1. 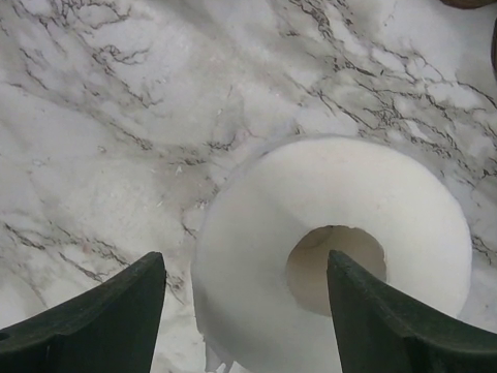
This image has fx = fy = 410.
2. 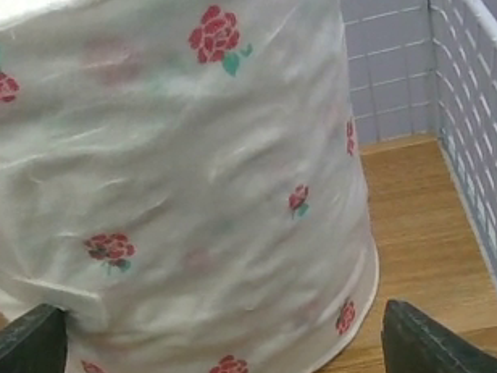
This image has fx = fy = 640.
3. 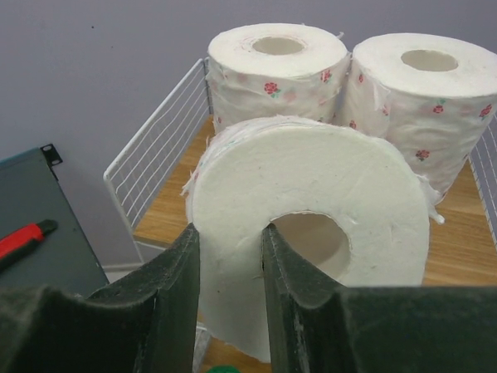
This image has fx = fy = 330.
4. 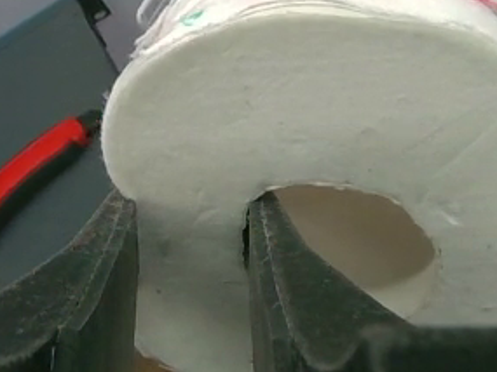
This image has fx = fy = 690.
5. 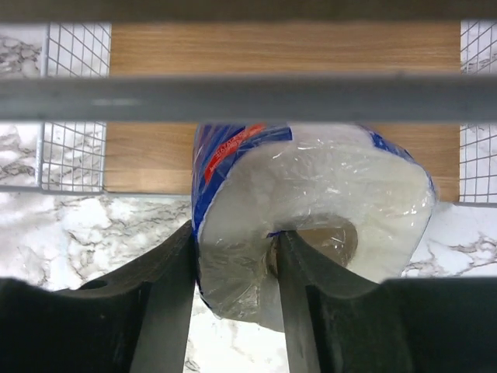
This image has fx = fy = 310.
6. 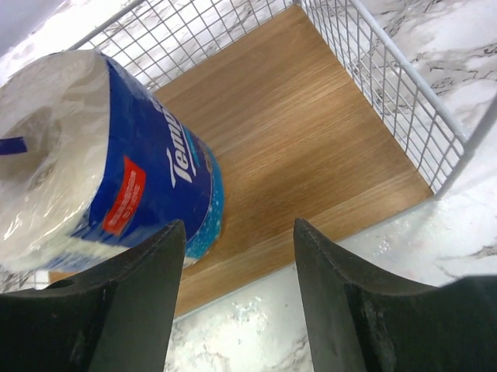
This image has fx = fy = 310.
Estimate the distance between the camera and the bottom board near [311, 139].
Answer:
21.1 cm
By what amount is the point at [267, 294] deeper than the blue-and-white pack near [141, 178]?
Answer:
7.0 cm
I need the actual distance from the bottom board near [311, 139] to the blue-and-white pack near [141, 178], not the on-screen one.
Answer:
12.2 cm
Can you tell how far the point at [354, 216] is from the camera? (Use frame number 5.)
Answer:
11.9 cm
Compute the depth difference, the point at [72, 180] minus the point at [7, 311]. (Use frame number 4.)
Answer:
42.2 cm
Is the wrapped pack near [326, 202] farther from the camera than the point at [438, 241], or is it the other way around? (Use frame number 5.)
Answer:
the point at [438, 241]
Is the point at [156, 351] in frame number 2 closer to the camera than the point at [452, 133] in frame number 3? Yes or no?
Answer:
yes
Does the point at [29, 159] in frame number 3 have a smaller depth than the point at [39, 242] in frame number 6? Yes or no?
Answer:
no
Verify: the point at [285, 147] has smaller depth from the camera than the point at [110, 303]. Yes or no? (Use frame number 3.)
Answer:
no
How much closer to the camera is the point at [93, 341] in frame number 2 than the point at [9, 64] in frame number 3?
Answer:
29.2 cm
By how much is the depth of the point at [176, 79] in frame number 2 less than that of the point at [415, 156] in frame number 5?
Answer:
13.7 cm
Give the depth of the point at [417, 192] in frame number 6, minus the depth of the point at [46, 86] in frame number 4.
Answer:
-38.8 cm
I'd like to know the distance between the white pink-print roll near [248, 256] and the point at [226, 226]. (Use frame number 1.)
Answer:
1.5 cm
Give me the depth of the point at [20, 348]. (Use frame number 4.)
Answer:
7.0 cm
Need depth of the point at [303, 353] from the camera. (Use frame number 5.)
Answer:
7.8 cm
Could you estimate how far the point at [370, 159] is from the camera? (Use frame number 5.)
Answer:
10.4 cm
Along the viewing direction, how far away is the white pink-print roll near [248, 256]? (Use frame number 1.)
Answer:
15.6 cm
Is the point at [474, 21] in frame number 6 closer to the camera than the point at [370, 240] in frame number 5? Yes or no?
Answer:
no
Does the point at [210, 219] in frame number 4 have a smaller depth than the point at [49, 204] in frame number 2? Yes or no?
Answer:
no
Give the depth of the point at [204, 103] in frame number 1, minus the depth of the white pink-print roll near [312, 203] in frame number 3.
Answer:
13.4 cm
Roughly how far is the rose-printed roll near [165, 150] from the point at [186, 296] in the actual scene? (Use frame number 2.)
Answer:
3.6 cm
